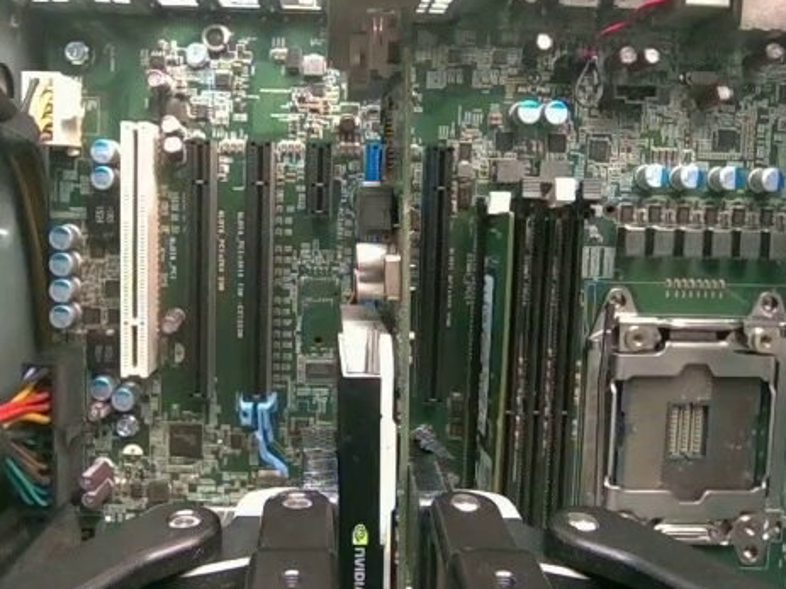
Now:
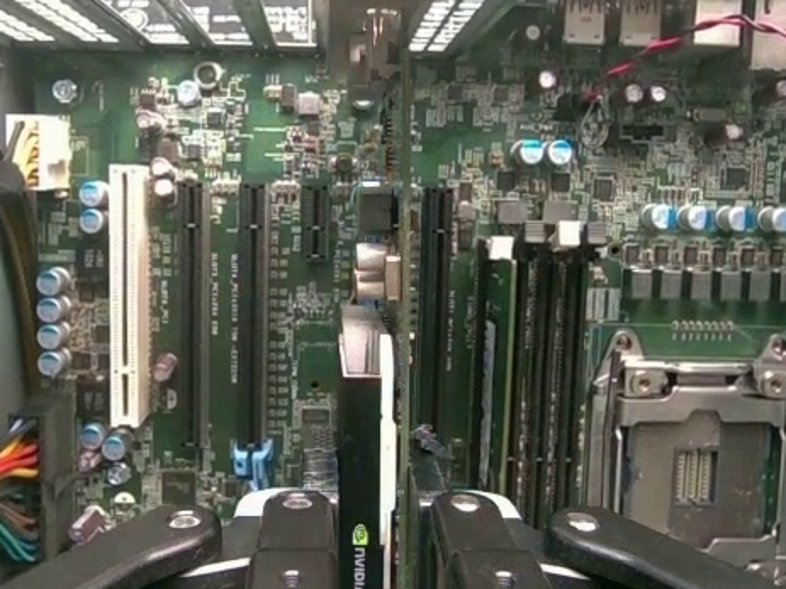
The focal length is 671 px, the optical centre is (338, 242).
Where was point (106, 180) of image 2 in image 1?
[116, 139]
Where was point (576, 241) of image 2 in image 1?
[572, 197]
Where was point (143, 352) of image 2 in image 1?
[152, 306]
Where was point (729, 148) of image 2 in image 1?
[720, 110]
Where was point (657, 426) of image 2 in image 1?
[651, 381]
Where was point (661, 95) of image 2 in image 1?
[654, 57]
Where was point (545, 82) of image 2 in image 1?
[542, 44]
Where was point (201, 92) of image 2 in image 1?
[209, 54]
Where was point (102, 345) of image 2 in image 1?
[112, 300]
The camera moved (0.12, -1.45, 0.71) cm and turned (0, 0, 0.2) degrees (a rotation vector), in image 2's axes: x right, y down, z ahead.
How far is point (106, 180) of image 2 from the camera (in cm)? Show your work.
In image 1: (116, 139)
Lens distortion: small
Corrected for the turn = (116, 139) rotated by (0, 0, -0.2) degrees = (116, 140)
Disparity in y = 140 - 180 = -40 px
Pixels from centre = 140 - 242 = -102 px
Depth = (focal length · move down - pixels from centre · move ahead) / disparity = (671 · (-1.45) - (-102) · 0.71) / (-40) = (-972.95 - (-72.42)) / (-40) = -900.53 / (-40) = 22.5 cm
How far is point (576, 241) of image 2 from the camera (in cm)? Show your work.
In image 1: (572, 197)
Lens distortion: small
Corrected for the turn = (572, 197) rotated by (0, 0, -0.2) degrees = (572, 196)
Disparity in y = 196 - 241 = -45 px
Pixels from centre = 196 - 242 = -46 px
Depth = (focal length · move down - pixels from centre · move ahead) / disparity = (671 · (-1.45) - (-46) · 0.71) / (-45) = (-972.95 - (-32.66)) / (-45) = -940.29 / (-45) = 20.9 cm
